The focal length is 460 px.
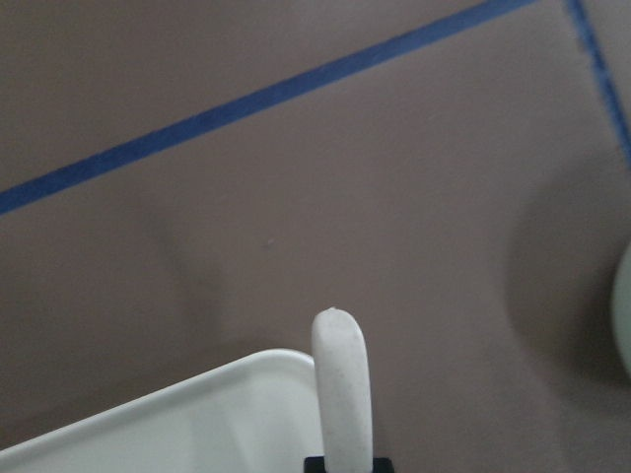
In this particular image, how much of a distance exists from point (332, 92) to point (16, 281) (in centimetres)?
17.7

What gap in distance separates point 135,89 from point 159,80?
0.01 m

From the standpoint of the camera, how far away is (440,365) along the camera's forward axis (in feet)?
0.76

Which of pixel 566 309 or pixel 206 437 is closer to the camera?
pixel 206 437

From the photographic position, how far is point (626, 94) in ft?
0.82

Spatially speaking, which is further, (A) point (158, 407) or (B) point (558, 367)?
(B) point (558, 367)

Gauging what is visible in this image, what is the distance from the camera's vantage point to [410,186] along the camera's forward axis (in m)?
0.23

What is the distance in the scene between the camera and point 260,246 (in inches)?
8.89

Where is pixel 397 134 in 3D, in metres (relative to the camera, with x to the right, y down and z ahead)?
(0.042, -0.054, 0.236)

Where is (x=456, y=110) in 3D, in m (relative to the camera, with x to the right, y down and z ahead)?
(0.074, -0.067, 0.240)

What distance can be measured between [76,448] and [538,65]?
300mm

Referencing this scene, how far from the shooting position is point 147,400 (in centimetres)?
21.2

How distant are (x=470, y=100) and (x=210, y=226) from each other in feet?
0.49

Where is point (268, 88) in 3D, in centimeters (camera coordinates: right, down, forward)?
(-2.4, -7.6, 22.9)

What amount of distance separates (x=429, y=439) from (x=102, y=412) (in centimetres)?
15.9

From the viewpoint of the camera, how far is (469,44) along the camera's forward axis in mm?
242

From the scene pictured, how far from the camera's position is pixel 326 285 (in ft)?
0.75

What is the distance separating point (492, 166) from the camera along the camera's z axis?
0.24 meters

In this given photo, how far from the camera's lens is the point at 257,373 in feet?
0.72

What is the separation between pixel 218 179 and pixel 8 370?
0.428 ft
